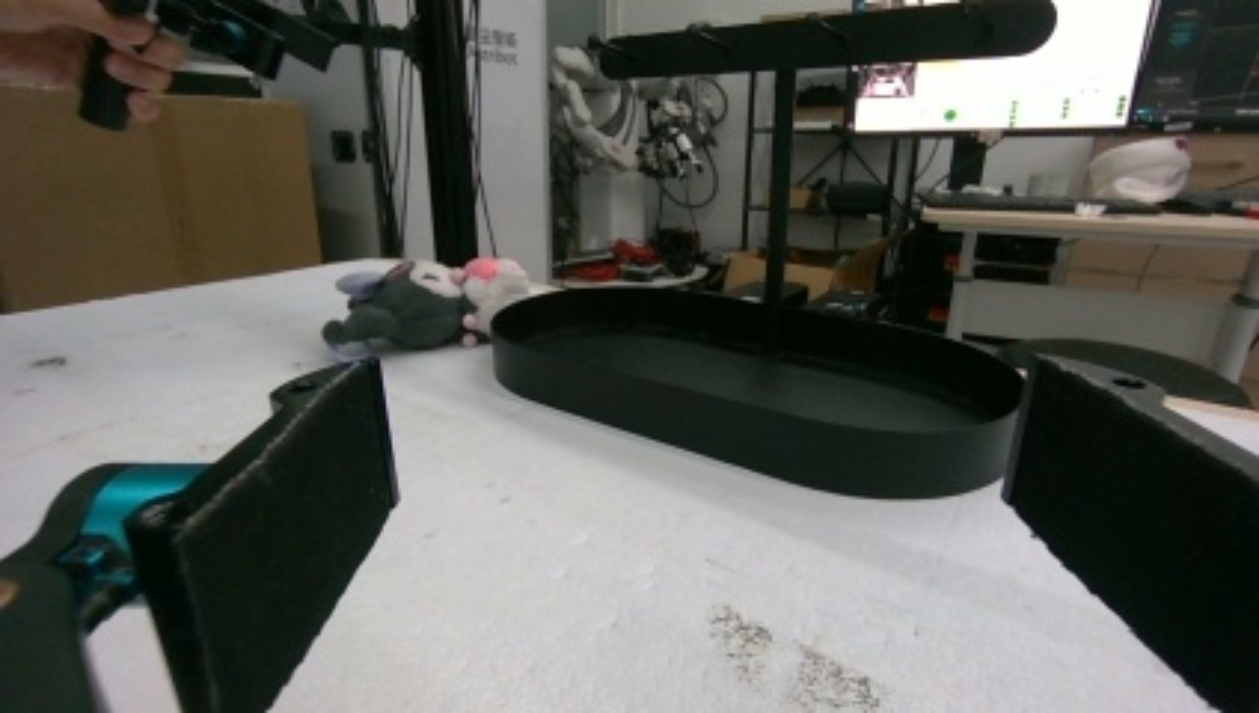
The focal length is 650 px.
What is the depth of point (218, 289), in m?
0.60
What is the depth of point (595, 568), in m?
0.21
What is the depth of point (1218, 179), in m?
1.58
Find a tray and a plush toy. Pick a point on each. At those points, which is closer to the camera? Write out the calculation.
Tray: at (862, 408), depth ≈ 33.8 cm
Plush toy: at (408, 304), depth ≈ 40.5 cm
Compare the depths: 33.8 < 40.5
Answer: tray
